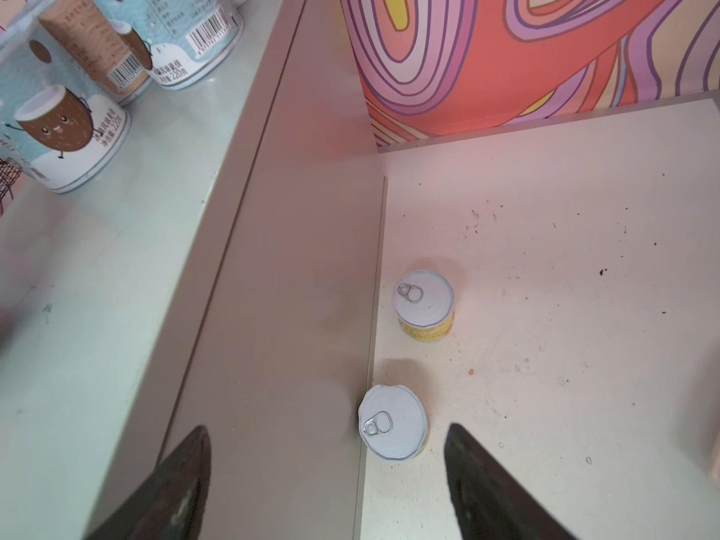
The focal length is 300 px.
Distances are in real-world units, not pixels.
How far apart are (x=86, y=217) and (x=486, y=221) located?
482 mm

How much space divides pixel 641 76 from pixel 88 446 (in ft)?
2.38

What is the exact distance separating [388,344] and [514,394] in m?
0.16

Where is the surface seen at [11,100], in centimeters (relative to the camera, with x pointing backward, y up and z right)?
(-13.9, 8.6, -18.8)

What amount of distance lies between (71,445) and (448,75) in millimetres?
609

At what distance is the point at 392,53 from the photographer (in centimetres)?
50.0

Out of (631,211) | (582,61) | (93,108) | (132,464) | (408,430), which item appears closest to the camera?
(132,464)

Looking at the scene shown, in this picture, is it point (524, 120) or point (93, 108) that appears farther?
point (524, 120)

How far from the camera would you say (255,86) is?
17.0 centimetres

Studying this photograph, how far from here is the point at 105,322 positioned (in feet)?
0.38

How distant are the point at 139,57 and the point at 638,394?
531 millimetres

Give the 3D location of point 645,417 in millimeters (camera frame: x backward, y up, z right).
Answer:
(-348, -140, 286)

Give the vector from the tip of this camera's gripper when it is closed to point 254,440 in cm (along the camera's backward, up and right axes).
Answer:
(-6.5, -3.7, -4.5)

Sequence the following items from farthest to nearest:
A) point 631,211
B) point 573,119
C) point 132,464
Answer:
1. point 573,119
2. point 631,211
3. point 132,464

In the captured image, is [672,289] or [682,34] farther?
[682,34]

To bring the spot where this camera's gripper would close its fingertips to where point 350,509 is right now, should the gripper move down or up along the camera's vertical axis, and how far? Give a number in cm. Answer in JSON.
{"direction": "down", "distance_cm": 19.2}

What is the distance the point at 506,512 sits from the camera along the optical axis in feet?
0.23

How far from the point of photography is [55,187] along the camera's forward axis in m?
0.18

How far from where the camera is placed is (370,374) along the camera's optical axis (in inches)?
16.52

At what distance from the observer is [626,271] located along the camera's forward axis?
413 mm

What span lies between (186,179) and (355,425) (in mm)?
312

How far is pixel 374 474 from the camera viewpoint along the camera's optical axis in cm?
37.6

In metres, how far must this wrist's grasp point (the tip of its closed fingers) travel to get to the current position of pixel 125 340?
0.08

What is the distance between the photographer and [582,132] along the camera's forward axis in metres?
0.52

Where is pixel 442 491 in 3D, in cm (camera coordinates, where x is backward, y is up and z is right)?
(-35.5, -23.3, 9.0)

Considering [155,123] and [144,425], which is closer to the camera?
[144,425]

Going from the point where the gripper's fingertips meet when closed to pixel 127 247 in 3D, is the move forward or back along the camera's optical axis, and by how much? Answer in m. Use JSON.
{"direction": "forward", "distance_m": 0.040}
